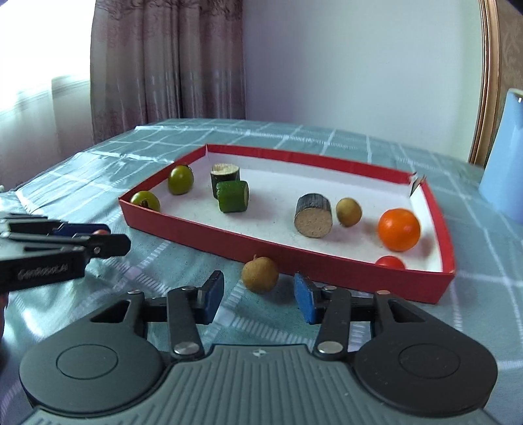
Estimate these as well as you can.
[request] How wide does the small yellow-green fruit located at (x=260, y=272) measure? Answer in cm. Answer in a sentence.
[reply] To grasp the small yellow-green fruit located at (x=260, y=272), the gripper must open about 2.6 centimeters.
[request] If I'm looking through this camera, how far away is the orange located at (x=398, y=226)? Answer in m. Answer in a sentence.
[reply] Looking through the camera, the orange located at (x=398, y=226) is about 0.196 meters away.
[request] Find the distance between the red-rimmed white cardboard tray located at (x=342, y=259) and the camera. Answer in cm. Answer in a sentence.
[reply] The red-rimmed white cardboard tray located at (x=342, y=259) has a depth from the camera of 15.9 centimeters.
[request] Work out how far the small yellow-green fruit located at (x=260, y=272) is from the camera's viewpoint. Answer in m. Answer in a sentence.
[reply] Measured from the camera, the small yellow-green fruit located at (x=260, y=272) is 0.163 meters away.
